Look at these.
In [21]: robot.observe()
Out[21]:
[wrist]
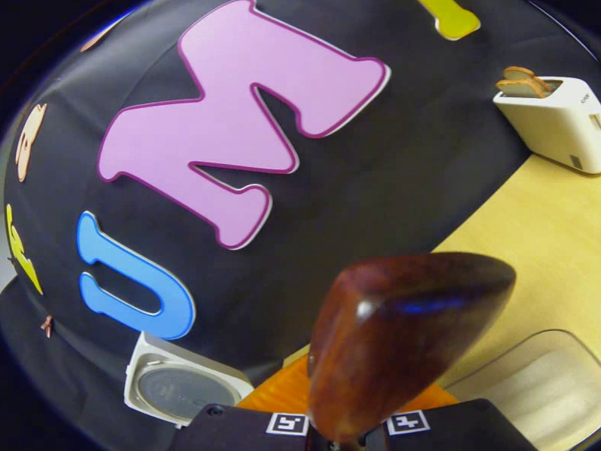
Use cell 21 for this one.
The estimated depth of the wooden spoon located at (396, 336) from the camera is 4 cm.
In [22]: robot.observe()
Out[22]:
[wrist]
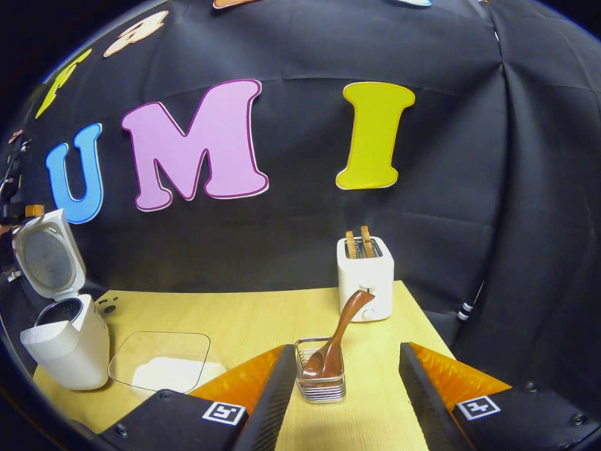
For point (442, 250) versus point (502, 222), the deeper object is point (442, 250).
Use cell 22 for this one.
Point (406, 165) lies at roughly 56 cm from the camera.
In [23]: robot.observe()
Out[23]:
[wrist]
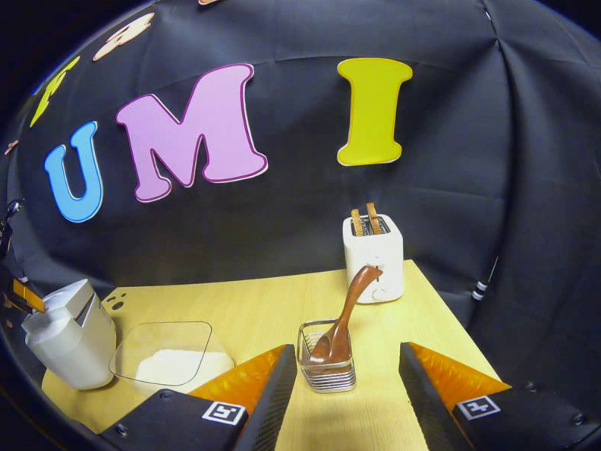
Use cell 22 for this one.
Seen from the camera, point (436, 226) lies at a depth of 59 cm.
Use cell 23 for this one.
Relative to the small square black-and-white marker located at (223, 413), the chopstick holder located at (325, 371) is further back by 22 cm.
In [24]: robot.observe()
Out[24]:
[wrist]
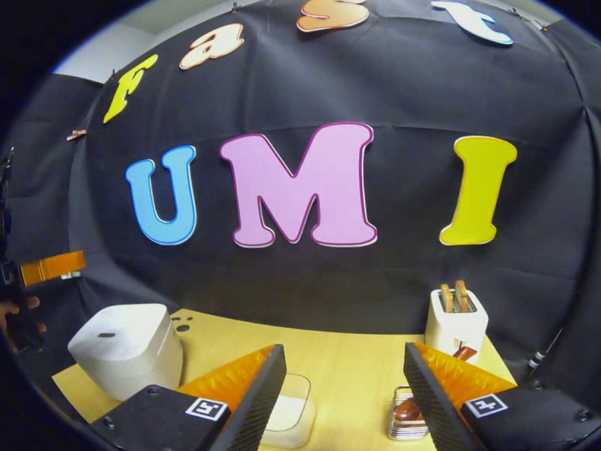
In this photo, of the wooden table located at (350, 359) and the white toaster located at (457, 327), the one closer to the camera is the white toaster.
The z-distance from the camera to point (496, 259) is 48 cm.
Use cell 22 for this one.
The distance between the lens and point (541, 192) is 36 cm.
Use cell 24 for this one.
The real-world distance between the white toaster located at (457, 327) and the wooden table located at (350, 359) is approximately 30 cm.
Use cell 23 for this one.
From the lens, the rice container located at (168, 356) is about 39 cm away.
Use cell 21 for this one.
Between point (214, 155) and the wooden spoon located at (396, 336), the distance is 32 cm.
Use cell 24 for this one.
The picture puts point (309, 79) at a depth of 49 cm.
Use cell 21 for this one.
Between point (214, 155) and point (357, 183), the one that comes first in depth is point (214, 155).
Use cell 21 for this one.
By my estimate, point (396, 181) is 36 cm from the camera.
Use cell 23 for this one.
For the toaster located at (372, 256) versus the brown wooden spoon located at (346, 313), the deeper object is the toaster.
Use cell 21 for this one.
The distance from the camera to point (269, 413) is 6 cm.
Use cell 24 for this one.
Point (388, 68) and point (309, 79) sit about 19 cm from each other.
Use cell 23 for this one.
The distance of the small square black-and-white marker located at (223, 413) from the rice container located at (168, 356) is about 48 cm.
